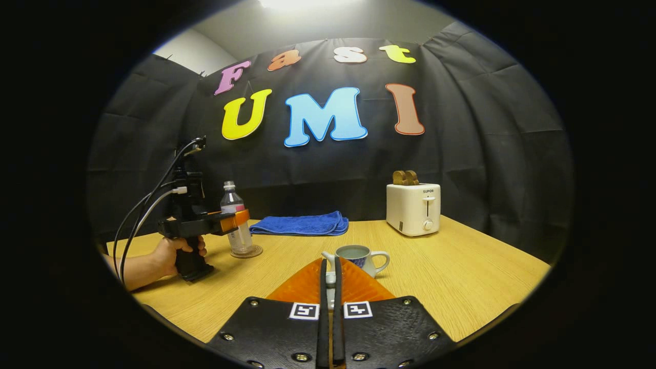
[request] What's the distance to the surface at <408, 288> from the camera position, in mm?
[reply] 198mm.
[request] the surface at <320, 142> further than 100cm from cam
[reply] No.
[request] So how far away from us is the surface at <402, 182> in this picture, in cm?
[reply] 49.6cm.
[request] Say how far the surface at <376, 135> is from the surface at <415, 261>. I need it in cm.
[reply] 55.7cm.
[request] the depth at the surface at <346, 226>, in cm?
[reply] 56.3cm.
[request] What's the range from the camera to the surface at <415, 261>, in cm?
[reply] 28.7cm.
